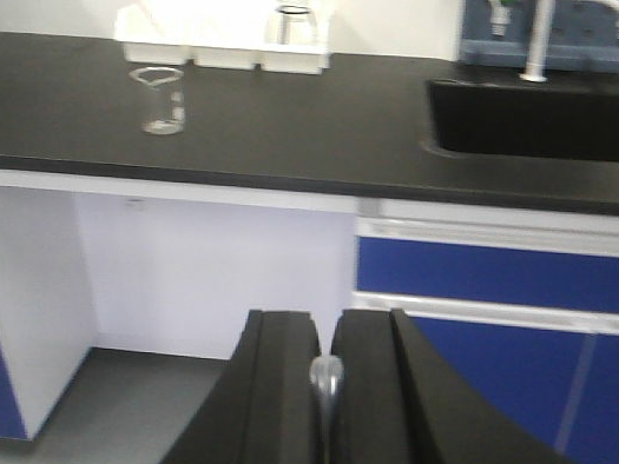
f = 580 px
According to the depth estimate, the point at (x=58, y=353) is 133 centimeters from the camera.
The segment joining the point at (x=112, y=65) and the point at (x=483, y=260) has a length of 93 centimeters.
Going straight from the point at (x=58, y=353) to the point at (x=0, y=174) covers 55 centimeters.
